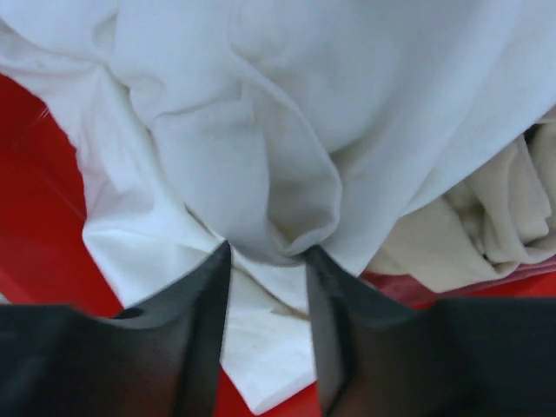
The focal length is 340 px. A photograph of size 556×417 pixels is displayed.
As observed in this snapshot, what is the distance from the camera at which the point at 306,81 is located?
123 mm

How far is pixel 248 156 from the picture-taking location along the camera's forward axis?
0.430ft

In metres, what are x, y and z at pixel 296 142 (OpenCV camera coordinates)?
(0.007, -0.025, 0.127)

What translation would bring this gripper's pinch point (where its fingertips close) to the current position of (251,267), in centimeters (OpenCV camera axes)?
(-0.9, 0.8, 0.9)

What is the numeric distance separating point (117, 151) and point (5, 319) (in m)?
0.138

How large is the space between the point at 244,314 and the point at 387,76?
0.127 meters

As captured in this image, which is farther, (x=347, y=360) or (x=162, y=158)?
(x=162, y=158)

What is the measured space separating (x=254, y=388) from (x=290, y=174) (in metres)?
0.134

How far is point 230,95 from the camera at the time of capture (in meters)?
0.129

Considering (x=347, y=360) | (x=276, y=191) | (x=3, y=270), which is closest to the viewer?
(x=347, y=360)

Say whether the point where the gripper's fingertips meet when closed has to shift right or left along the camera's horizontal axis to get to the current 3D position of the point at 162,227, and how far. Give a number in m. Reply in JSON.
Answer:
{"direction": "left", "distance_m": 0.050}

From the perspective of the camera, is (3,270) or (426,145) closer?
(426,145)

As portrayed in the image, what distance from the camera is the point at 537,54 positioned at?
0.394 feet

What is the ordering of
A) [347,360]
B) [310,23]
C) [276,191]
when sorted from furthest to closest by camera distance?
[276,191] → [310,23] → [347,360]

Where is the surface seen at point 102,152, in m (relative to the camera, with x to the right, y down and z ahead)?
(-0.084, -0.028, 0.162)

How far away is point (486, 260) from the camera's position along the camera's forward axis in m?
0.166

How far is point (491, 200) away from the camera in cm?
15.4

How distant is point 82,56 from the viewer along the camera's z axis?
0.141 meters

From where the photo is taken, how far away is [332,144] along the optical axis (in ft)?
0.424

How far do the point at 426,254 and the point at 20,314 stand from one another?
169 millimetres

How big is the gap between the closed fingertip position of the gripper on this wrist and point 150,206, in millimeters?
59

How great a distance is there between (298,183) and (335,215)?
19 mm

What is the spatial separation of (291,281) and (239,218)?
4.4 centimetres

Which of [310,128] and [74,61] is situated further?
[74,61]

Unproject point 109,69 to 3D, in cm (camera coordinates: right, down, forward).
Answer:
(-7.1, -5.9, 14.2)

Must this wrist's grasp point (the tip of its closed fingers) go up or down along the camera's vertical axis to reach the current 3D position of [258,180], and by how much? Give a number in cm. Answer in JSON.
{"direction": "up", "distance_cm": 3.0}

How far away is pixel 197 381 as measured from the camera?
3.11 inches
